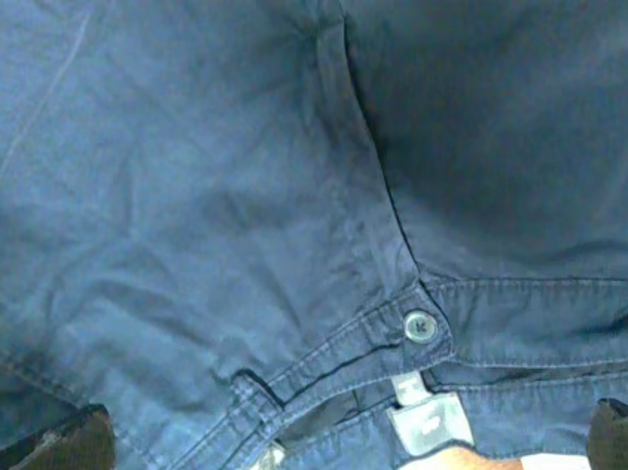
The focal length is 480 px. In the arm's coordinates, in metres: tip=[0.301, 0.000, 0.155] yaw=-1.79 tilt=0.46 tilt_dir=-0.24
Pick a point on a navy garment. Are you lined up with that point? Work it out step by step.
Navy garment: pixel (197, 183)
Where the gripper would land: (344, 345)
Gap right in the image ≈ -0.075 m
Gap up in the image ≈ 0.081 m
Image right, in the arm's axes = (cos(yaw), sin(yaw)) = (cos(-1.79), sin(-1.79)) = (-0.217, -0.976)
Image up, in the arm's axes = (-sin(yaw), cos(yaw)) = (0.976, -0.217)
Move = gap right * image right + gap up * image up = -0.075 * (-0.217, -0.976) + 0.081 * (0.976, -0.217) = (0.095, 0.056) m
Goal = tip + move = (0.301, 0.000) + (0.095, 0.056) = (0.396, 0.056) m
Length of the move = sqrt(0.095^2 + 0.056^2) = 0.110 m
Lined up (within 0.02 m)? 0.110 >= 0.02, so no
